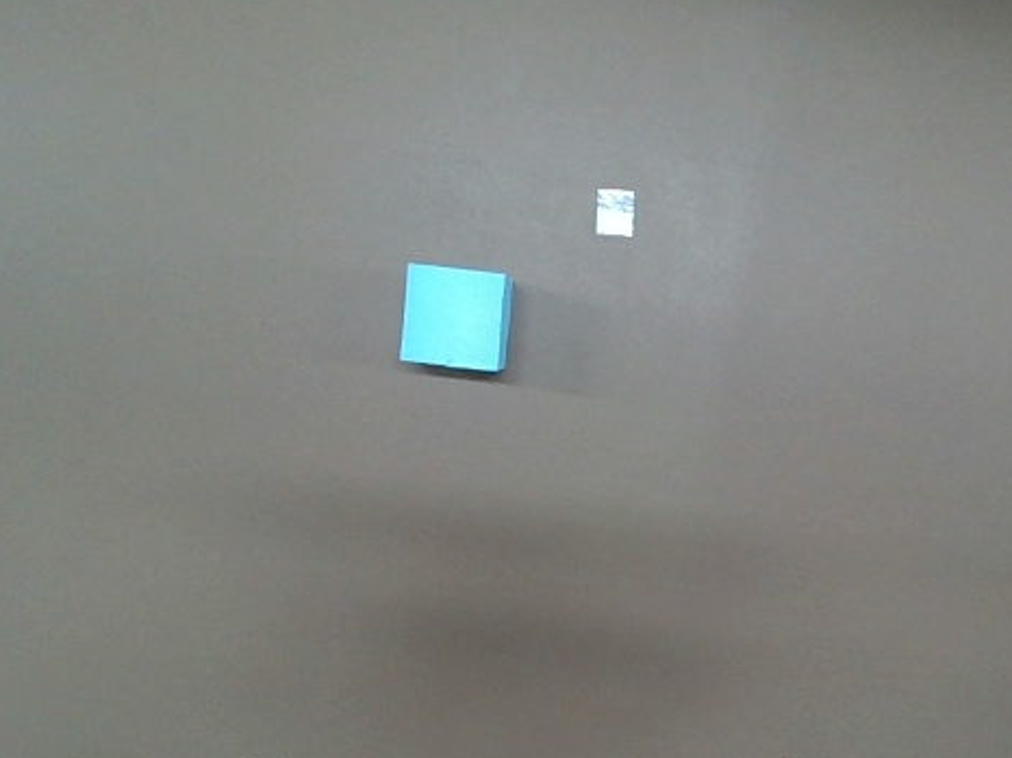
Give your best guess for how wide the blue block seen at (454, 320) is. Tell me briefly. 69 millimetres wide.
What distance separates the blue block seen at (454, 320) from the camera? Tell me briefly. It's roughly 540 millimetres from the lens.
